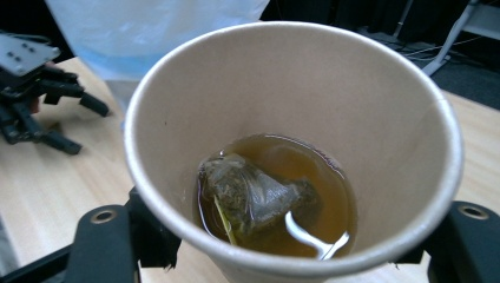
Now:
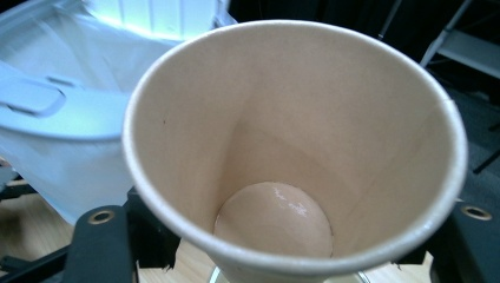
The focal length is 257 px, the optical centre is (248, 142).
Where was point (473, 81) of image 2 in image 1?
out of view
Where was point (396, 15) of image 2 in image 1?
[416, 0]
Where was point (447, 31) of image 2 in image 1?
[473, 5]
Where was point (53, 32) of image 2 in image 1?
out of view
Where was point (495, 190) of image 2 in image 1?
out of view
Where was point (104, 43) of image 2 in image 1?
out of view
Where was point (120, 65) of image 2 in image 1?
out of view
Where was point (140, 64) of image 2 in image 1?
out of view
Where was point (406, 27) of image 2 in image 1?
[427, 11]
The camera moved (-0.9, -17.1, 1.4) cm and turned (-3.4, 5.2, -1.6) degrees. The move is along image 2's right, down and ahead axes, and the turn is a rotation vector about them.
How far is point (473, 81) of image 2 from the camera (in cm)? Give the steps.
Same point in image 1: out of view, so can't triangulate
Depth: about 171.6 cm
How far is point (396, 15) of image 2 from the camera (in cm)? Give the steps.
Same point in image 1: (416, 0)
Lens distortion: small
With the camera's turn undone = (416, 0) rotated by (3.4, -5.2, 1.6) degrees = (393, -8)
Shift in y = -8 - 15 = -23 px
Pixels from centre = -8 - 142 = -150 px
Depth = (focal length * move down - pixels from centre * move ahead) / shift = (257 * (-17.1) - (-150) * 1.4) / (-23) = (-4394.7 - (-210)) / (-23) = -4184.7 / (-23) = 181.9 cm
